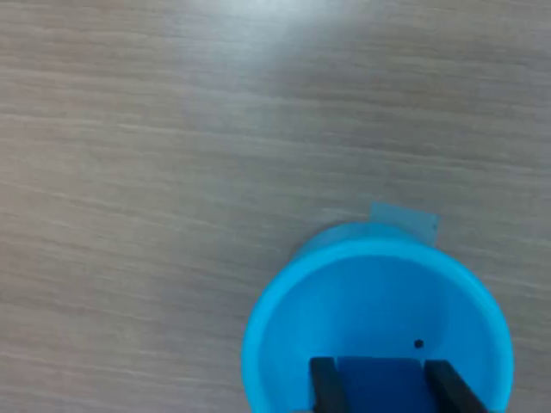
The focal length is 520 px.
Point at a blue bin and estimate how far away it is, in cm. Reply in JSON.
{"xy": [364, 290], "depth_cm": 26.5}
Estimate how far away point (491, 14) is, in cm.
24.0
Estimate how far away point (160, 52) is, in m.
0.258
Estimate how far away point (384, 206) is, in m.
0.260
